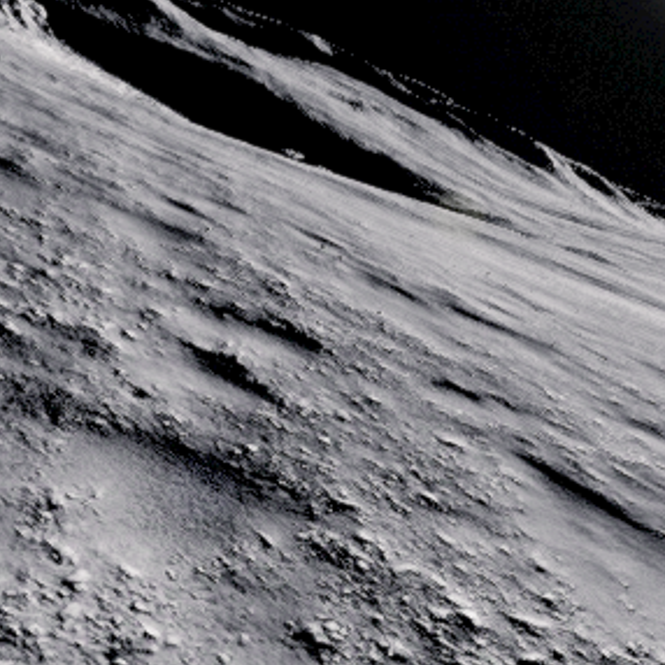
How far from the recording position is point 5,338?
3.74 meters

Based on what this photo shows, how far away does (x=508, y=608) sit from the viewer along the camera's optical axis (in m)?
3.13

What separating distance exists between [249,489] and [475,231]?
54630 millimetres

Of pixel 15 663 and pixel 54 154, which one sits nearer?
pixel 15 663

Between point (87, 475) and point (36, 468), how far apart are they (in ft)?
0.62

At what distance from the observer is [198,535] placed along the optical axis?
2.84 metres

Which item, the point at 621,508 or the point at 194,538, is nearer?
the point at 194,538

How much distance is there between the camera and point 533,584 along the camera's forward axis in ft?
11.1

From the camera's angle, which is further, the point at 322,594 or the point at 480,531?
the point at 480,531

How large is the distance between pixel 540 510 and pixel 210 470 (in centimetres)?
195

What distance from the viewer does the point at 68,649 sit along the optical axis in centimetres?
213

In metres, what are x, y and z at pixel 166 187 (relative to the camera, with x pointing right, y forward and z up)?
(-1.93, 8.73, 1.69)

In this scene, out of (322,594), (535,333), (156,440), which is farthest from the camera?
(535,333)

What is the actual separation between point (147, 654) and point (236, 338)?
2.86 meters

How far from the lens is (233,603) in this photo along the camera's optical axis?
8.40 ft

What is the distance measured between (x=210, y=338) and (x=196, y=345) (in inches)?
8.0

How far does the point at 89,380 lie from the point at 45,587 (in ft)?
4.85

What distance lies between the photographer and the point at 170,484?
308 centimetres

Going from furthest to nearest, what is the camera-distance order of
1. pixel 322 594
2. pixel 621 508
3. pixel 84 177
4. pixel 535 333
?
pixel 535 333
pixel 84 177
pixel 621 508
pixel 322 594

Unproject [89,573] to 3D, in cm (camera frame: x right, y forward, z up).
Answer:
(-79, 244, -79)

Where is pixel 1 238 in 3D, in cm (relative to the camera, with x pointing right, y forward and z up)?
(-221, 504, 63)

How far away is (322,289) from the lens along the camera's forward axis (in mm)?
6981

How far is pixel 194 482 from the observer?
316 centimetres
